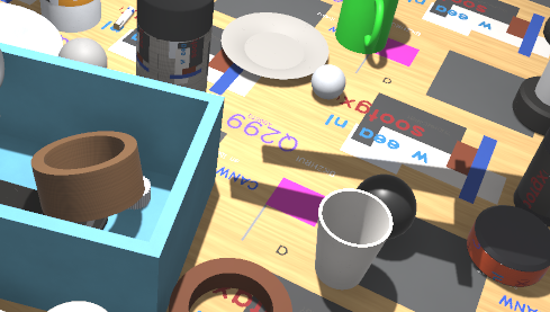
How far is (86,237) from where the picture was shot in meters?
0.58

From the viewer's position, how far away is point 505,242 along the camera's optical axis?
74.4 centimetres

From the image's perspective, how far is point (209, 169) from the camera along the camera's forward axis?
73.3cm

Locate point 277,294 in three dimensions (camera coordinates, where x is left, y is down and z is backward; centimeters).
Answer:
(-0.2, 12.6, -67.8)

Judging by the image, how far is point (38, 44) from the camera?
35.52 inches

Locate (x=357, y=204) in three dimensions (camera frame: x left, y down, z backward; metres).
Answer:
(-0.079, 0.046, -0.711)

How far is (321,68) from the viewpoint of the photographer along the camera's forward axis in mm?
897

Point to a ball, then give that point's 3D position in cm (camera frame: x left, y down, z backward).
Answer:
(328, 81), at (-6.5, -8.9, -88.6)

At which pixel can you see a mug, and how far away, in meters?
(369, 3), 0.938 meters

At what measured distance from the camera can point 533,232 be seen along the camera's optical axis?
2.490 feet

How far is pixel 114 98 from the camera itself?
728 millimetres

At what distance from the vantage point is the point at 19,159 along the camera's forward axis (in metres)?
0.78
